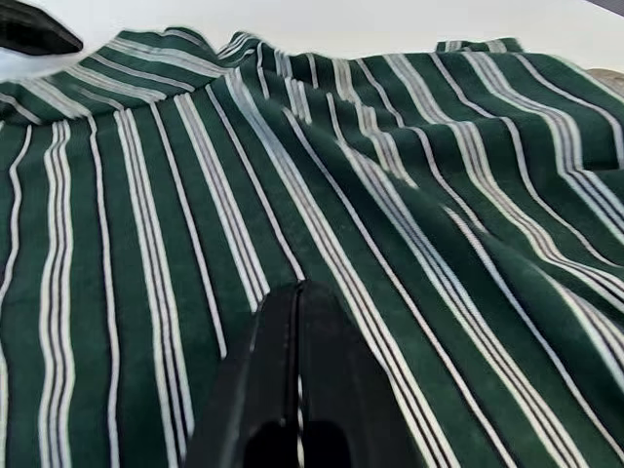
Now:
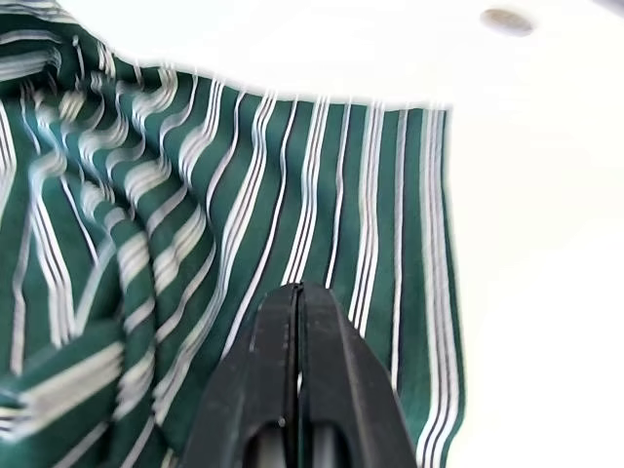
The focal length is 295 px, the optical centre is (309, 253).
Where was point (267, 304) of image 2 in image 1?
on the gripper
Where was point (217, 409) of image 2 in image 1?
on the gripper
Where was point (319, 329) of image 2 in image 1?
on the gripper
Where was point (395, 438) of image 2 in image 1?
on the gripper
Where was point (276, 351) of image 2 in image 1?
on the gripper
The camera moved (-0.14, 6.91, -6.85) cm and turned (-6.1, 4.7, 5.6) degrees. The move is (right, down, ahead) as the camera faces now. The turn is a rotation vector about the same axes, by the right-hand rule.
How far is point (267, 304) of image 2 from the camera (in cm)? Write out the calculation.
Match in image 1: it moves with the camera, so can't triangulate
Estimated depth ≈ 7.8 cm
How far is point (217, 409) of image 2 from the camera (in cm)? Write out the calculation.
Match in image 1: it moves with the camera, so can't triangulate
Estimated depth ≈ 5.5 cm
